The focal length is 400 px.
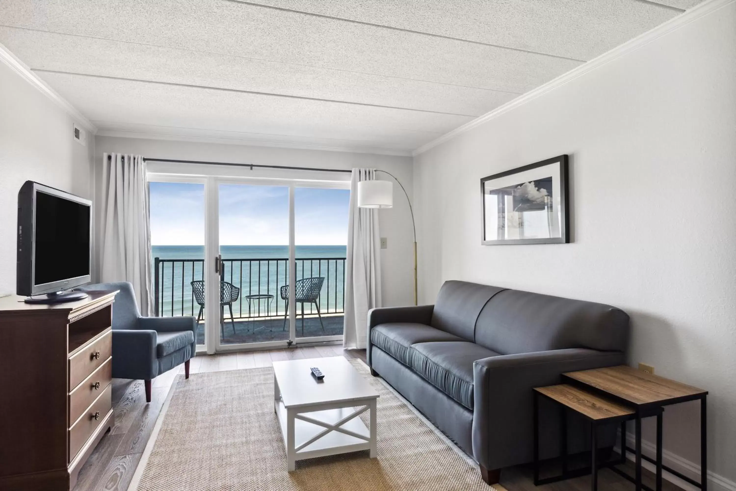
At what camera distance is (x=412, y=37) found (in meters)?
2.31

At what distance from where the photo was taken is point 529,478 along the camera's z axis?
7.00 ft

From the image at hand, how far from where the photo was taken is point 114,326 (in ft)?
11.3

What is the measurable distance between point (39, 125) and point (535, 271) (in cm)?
389

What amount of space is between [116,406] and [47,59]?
2.46 metres

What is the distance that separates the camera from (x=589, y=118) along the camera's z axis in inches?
105

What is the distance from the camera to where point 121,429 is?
2.69 metres

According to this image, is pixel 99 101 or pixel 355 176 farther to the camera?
pixel 355 176

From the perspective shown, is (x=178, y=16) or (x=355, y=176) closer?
(x=178, y=16)

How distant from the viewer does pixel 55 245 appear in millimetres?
2223

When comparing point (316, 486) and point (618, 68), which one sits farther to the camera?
point (618, 68)

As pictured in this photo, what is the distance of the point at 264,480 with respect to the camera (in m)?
2.11

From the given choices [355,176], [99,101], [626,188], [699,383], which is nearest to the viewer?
[699,383]

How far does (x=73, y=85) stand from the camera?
2988 millimetres

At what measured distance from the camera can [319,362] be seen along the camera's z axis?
3.01 meters

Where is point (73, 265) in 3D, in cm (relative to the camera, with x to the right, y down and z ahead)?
(-182, 13, 250)

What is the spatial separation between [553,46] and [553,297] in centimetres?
160

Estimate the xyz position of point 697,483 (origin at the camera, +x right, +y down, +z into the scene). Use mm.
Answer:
(1606, 1157, 1962)

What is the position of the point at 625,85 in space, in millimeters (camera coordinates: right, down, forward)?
(1541, -956, 2414)

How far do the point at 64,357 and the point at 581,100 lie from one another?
3.37m

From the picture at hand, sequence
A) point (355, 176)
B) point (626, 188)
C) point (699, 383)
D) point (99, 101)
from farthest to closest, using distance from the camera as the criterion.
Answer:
1. point (355, 176)
2. point (99, 101)
3. point (626, 188)
4. point (699, 383)

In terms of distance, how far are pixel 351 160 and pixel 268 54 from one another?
253 centimetres

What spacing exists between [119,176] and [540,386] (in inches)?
167
